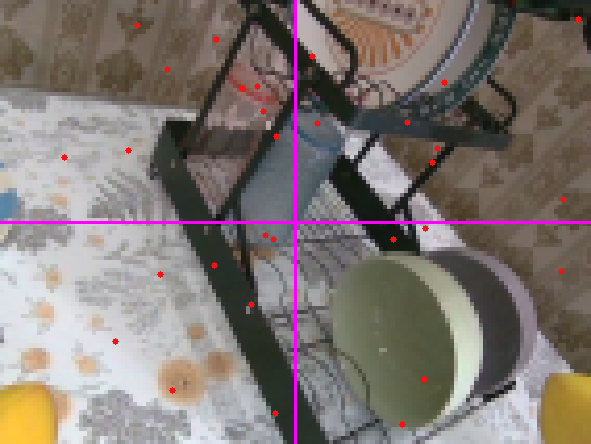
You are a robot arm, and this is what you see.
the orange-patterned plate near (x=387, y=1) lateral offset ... right 8.3 centimetres
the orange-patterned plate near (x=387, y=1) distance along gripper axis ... 38.0 centimetres
